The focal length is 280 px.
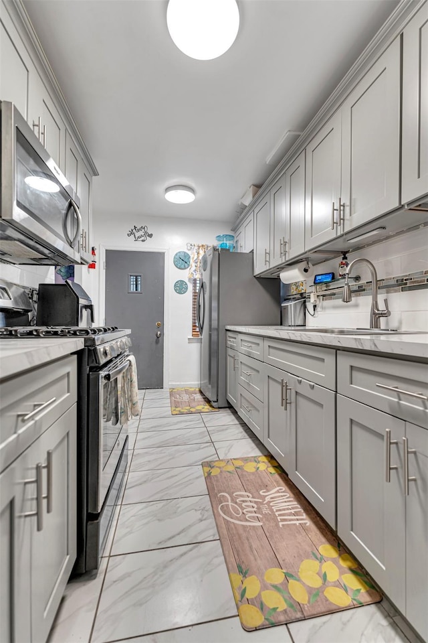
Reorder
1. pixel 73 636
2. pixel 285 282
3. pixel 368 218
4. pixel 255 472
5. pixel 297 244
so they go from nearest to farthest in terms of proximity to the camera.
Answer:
pixel 73 636, pixel 368 218, pixel 255 472, pixel 297 244, pixel 285 282

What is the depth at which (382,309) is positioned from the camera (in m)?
1.69

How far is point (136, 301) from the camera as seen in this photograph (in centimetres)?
396

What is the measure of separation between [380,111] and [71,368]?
69.8 inches

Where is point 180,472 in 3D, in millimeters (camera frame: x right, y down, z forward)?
(-207, 944, 1771)

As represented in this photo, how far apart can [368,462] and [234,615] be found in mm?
655

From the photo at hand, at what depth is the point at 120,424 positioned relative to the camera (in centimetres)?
150

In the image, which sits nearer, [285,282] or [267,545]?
[267,545]

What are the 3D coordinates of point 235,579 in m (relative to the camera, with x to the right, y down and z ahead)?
(0.08, 0.94, 1.03)

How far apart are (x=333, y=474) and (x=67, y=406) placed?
3.37 feet

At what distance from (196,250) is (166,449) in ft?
9.33

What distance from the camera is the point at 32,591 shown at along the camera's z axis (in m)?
0.65

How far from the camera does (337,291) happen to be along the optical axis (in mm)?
2197

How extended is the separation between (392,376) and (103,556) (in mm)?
1288

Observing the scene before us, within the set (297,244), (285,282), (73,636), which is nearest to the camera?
(73,636)

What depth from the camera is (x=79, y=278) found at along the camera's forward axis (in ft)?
10.5

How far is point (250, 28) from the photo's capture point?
145cm

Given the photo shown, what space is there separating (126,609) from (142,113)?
8.90ft

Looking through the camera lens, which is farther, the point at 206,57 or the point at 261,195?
the point at 261,195

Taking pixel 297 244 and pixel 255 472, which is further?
pixel 297 244

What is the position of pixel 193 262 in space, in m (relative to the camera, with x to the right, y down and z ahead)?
(-0.30, -0.86, 4.12)

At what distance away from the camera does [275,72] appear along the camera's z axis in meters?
1.70

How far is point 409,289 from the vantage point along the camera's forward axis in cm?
153
